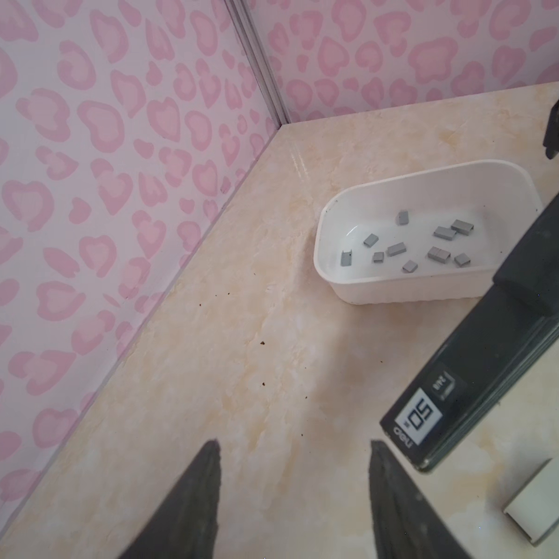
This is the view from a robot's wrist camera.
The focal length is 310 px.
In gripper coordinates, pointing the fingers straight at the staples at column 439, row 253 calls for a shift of 19.3 centimeters right and 6.4 centimeters down.
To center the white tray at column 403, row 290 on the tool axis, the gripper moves 13.1 centimeters right and 8.3 centimeters down.
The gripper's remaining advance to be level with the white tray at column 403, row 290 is 25.1 centimeters.
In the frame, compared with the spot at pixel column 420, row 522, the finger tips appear higher.
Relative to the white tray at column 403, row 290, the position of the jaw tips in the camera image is lower.
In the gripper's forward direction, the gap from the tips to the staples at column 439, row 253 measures 30.6 centimeters.
